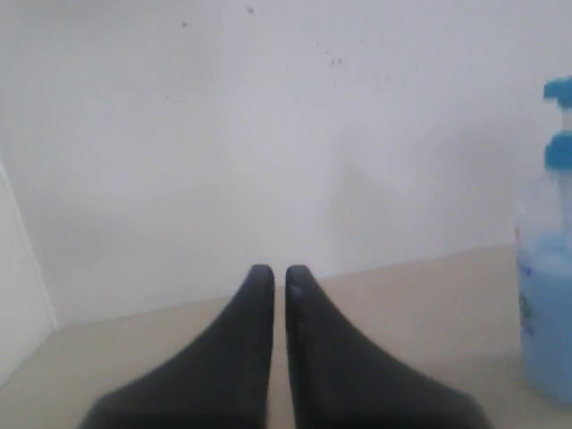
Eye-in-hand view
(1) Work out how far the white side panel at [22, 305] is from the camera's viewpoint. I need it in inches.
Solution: The camera is 25.2 inches from the white side panel at [22, 305].
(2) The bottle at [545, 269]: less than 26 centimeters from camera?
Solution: No
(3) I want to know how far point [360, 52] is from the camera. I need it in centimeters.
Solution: Around 59.8 centimeters.
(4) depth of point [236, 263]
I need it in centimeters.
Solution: 68.8 centimeters.
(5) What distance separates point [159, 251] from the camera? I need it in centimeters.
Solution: Approximately 67.6 centimeters.
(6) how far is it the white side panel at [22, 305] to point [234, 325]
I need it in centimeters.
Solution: 68.2 centimeters
